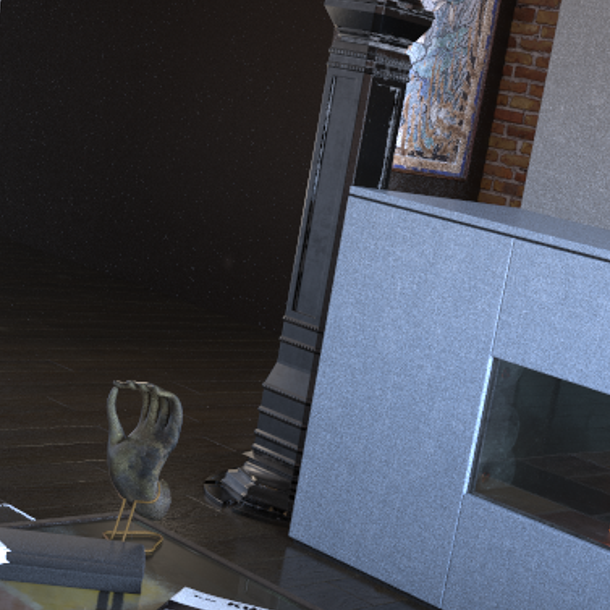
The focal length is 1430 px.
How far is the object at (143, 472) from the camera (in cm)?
186.6
